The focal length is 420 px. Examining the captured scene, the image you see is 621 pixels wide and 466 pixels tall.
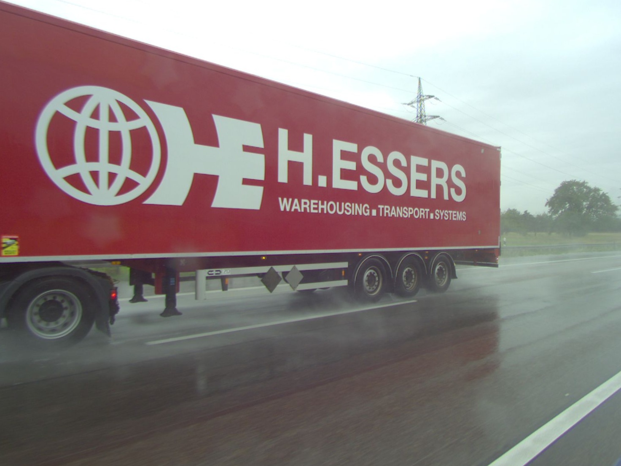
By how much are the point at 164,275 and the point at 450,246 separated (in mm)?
6900

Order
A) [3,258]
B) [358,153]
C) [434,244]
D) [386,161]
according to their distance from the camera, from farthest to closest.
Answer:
[434,244] > [386,161] > [358,153] > [3,258]

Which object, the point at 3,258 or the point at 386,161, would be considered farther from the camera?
the point at 386,161

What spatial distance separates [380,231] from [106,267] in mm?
5324

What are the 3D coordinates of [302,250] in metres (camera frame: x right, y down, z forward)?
(-0.14, 0.31, 7.56)

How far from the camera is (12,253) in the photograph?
16.1 ft

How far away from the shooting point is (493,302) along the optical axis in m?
8.68

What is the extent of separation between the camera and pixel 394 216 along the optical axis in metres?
9.25

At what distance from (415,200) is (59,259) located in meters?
7.26

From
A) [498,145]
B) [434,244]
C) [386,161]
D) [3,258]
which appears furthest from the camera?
[498,145]

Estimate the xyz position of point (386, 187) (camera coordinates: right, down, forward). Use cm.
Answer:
(166, -95, 908)

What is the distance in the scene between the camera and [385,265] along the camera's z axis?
9.13 meters

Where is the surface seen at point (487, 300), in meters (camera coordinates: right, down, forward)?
(3.77, 1.38, 8.90)

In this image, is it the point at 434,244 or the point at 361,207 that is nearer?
the point at 361,207

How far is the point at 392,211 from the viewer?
9186 millimetres

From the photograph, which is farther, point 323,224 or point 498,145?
point 498,145

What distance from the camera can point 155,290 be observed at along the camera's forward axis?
6182mm

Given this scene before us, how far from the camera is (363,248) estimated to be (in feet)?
28.2

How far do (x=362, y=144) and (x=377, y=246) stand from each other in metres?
2.09

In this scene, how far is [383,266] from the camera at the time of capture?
361 inches

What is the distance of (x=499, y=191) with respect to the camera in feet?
40.4

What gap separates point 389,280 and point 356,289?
4.40 feet

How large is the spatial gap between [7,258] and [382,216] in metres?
6.55
